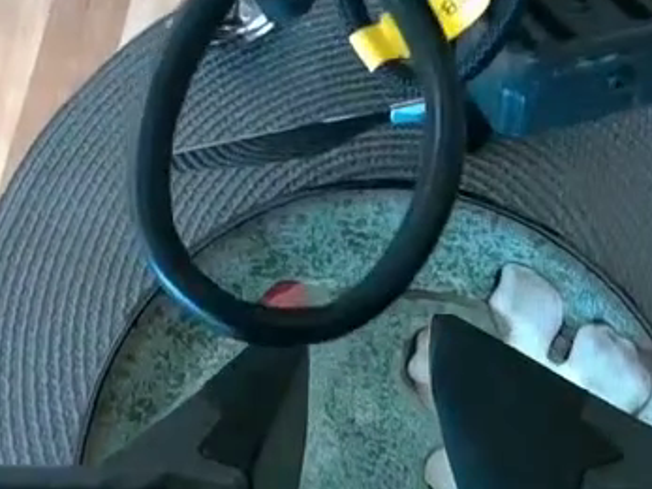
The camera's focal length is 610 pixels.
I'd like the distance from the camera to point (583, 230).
25.3 cm.
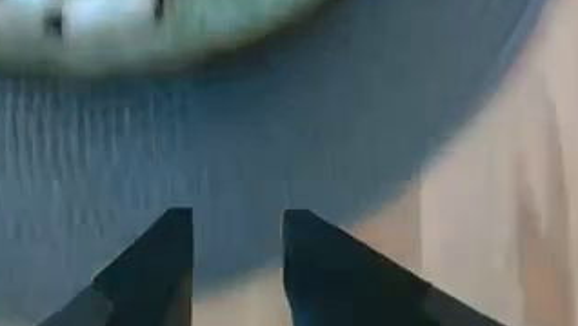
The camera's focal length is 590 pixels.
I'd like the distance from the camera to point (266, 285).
16.5 cm.
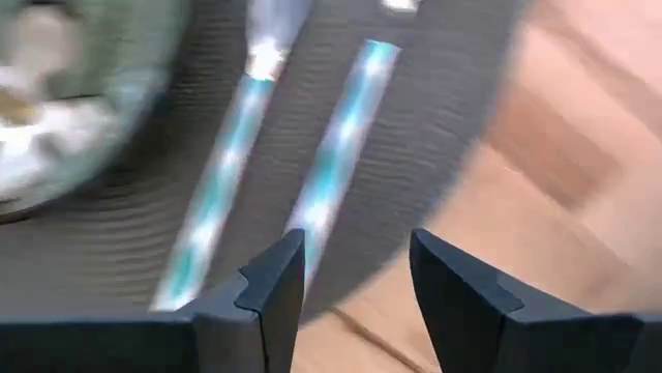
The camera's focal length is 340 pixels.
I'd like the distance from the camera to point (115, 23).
14.0 cm.
